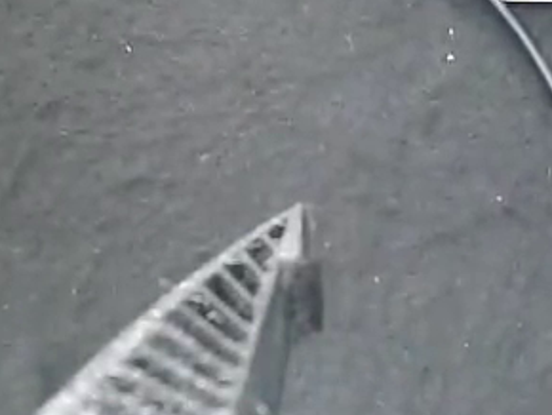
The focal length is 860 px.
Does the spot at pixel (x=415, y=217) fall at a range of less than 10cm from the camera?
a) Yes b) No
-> b
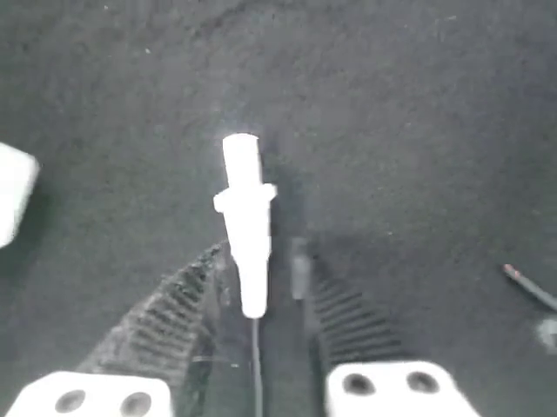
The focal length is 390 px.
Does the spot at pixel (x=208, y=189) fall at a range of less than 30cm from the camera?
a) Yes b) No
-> a
